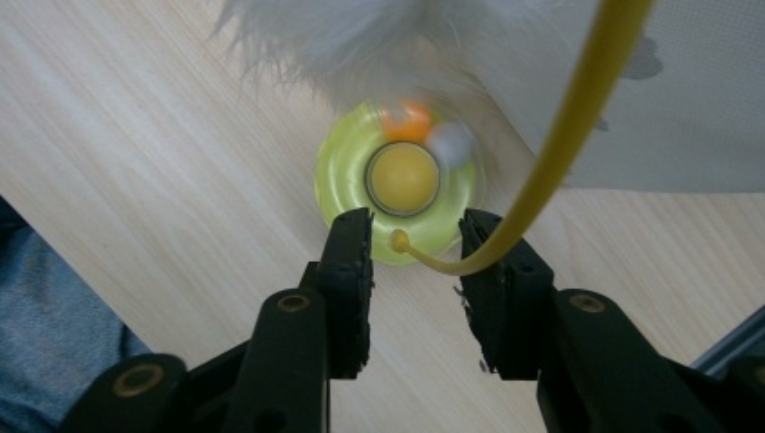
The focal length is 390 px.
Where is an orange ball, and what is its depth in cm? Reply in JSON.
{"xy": [406, 119], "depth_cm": 19.0}
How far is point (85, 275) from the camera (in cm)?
23.8
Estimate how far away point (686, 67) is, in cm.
11.9
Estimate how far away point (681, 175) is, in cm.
15.6
